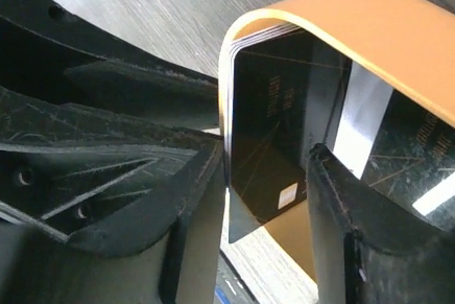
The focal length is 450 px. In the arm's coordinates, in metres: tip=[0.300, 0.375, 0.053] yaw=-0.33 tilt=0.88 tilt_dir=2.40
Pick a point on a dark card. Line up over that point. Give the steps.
Dark card: pixel (270, 143)
Going straight down, the gripper lands at: (308, 126)
Gap right in the picture ≈ -0.005 m
Gap up in the picture ≈ -0.004 m
Picture right, in the arm's axes = (cos(yaw), sin(yaw)) = (cos(-0.33), sin(-0.33)) = (0.946, -0.324)
Picture up, in the arm's axes = (-sin(yaw), cos(yaw)) = (0.324, 0.946)
Move = gap right · picture right + gap up · picture up = -0.005 · (0.946, -0.324) + (-0.004) · (0.324, 0.946) = (-0.006, -0.002) m
Goal = tip + move = (0.300, 0.375) + (-0.006, -0.002) = (0.294, 0.373) m
Length of the move = √((-0.006)² + (-0.002)²) = 0.006 m
Lined up before moving (within 0.02 m)? 0.006 < 0.02, so yes
